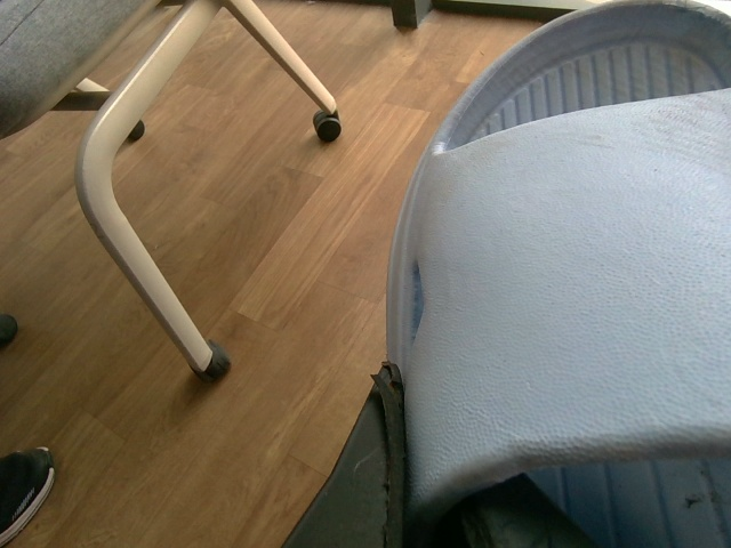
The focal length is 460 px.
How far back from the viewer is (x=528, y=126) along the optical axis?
0.095 meters

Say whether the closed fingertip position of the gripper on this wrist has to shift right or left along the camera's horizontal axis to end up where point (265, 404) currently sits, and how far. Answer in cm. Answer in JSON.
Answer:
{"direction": "left", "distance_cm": 14.0}

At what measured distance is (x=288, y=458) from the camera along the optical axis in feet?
1.827

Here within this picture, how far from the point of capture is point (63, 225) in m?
0.905

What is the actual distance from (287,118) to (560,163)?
0.913m

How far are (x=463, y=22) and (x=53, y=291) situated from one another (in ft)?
3.212

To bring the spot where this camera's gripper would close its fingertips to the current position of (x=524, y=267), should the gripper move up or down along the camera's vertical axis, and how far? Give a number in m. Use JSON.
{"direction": "up", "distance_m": 0.023}

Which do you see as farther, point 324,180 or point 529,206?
point 324,180

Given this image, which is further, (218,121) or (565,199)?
(218,121)

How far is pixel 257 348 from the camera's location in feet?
2.128

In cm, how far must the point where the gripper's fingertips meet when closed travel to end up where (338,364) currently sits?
51.6

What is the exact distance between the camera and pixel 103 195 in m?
0.428

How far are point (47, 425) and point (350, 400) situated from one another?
459mm

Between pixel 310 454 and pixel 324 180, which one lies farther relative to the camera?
pixel 324 180

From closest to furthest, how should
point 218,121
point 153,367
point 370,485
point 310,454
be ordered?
point 370,485 → point 310,454 → point 153,367 → point 218,121

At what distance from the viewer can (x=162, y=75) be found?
45.3 centimetres

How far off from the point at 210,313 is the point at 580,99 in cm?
65.5

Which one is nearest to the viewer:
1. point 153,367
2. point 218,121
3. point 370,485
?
point 370,485

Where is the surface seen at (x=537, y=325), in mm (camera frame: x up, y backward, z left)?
(-7, -65, -25)

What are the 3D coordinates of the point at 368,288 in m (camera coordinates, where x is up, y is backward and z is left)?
(-0.012, -0.662, -0.005)

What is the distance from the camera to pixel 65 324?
0.762 meters

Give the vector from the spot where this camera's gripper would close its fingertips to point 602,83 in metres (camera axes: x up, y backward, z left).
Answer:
(0.074, -0.021, -0.056)

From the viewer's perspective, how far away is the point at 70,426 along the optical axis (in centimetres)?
65.2

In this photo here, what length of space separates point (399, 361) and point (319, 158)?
789 millimetres

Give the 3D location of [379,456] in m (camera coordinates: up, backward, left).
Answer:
(-0.025, -0.065, -0.002)

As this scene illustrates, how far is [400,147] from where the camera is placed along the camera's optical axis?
798mm

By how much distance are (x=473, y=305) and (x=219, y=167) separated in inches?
35.09
